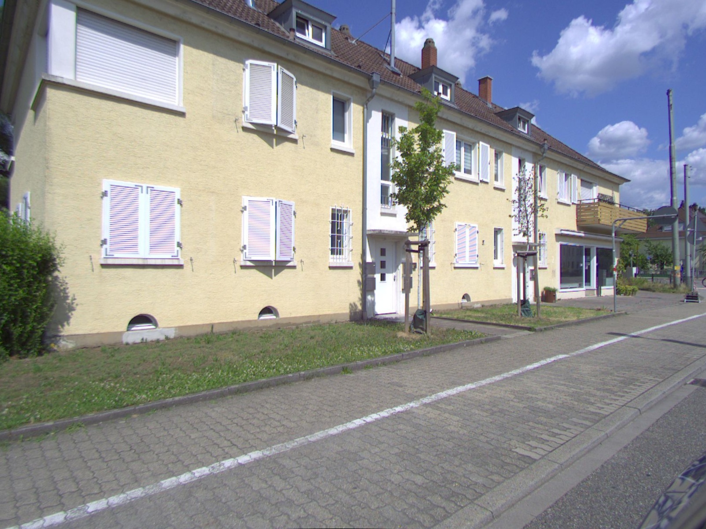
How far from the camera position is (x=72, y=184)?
7294 millimetres

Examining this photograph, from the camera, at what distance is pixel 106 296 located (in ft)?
25.1

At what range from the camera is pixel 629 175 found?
24516 mm

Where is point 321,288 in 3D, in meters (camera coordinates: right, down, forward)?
(-0.79, 0.56, 10.89)

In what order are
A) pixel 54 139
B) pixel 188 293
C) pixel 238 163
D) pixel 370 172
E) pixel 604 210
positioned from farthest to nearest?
pixel 604 210 > pixel 370 172 > pixel 238 163 > pixel 188 293 > pixel 54 139

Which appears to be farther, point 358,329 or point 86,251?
point 358,329

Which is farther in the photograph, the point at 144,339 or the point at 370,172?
the point at 370,172

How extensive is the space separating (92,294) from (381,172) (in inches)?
369

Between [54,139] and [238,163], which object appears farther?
[238,163]

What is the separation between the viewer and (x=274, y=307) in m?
10.1

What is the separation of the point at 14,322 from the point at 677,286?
3261 cm

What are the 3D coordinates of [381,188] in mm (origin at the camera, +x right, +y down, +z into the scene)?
(811, -2063, 12389)

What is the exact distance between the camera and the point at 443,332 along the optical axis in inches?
350

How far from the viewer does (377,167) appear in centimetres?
1219

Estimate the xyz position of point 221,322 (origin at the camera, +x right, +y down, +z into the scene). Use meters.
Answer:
(-2.74, 1.17, 9.04)

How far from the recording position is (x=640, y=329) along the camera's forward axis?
1040 centimetres

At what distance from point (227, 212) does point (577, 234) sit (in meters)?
17.9

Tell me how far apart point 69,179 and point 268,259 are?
4.03 metres

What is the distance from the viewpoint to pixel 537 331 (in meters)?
9.90

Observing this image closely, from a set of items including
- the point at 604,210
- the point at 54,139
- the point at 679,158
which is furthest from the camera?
the point at 679,158

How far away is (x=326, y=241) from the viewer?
1101cm

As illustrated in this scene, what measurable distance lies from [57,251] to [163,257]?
6.87 feet

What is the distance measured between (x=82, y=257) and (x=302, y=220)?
15.5 ft
